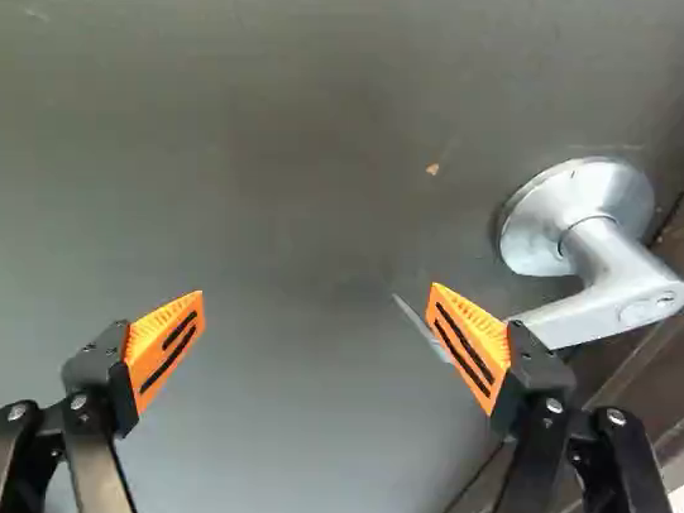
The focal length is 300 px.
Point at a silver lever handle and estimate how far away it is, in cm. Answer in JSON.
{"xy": [578, 221], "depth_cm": 17.3}
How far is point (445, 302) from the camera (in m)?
0.162
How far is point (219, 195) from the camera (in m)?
0.201
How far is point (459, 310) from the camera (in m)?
0.151
